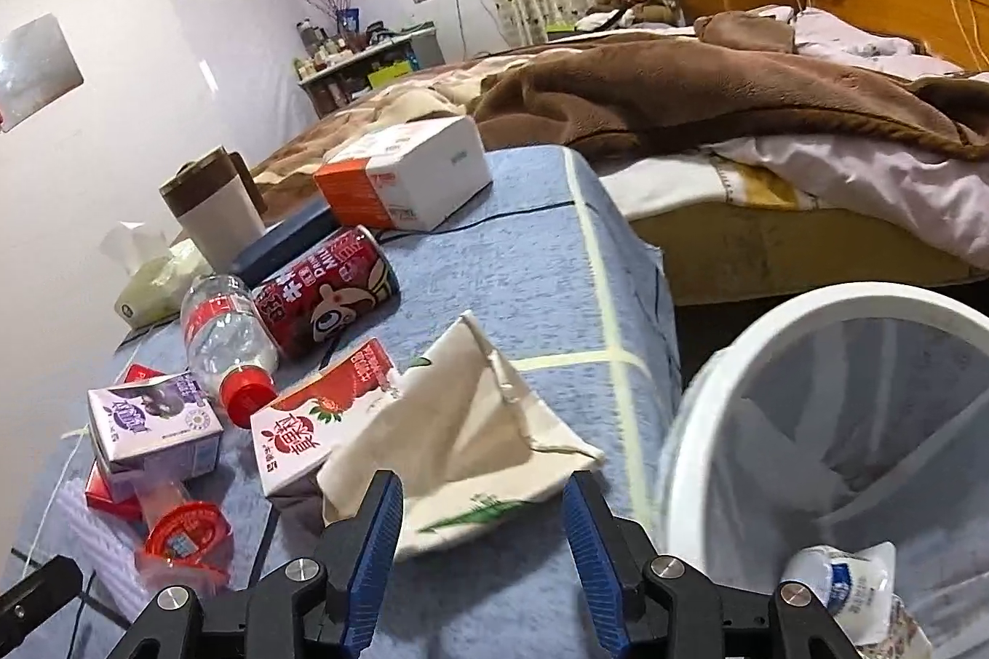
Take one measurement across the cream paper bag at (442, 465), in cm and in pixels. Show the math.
Real size ≈ 5.6 cm
Edge pixels: (380, 399), (494, 520)
Size in the image = √((494 - 380)² + (520 - 399)²) = 166 px
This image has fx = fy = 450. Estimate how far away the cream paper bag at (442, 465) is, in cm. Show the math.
Depth = focal length × real size / size in the image = 450 × 5.6 / 166 = 15.2 cm
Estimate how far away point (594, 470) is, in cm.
15.5
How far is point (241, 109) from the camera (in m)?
1.627
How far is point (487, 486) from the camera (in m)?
0.151
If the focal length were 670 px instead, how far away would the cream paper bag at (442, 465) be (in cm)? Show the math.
Depth = focal length × real size / size in the image = 670 × 5.6 / 166 = 22.6 cm
